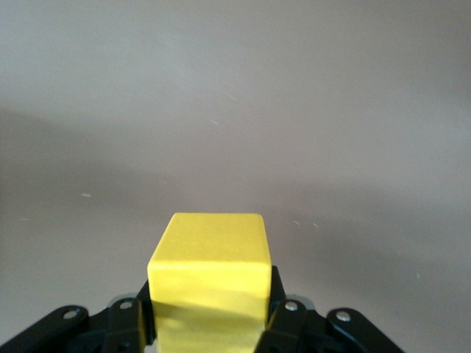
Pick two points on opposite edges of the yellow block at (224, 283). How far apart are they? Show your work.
Real span ≈ 5.0 cm
Edge pixels: (149, 283), (270, 283)
Span in pixels = 270 − 149 = 121 px
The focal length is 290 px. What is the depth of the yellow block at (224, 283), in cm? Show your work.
Distance from the camera = focal length × real span ÷ span in pixels = 290 × 5.0 ÷ 121 = 12.0 cm
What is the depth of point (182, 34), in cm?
30.9
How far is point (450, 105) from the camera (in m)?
0.286
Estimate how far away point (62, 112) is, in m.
0.345
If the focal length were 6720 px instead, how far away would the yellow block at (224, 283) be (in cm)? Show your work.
Distance from the camera = focal length × real span ÷ span in pixels = 6720 × 5.0 ÷ 121 = 277.7 cm
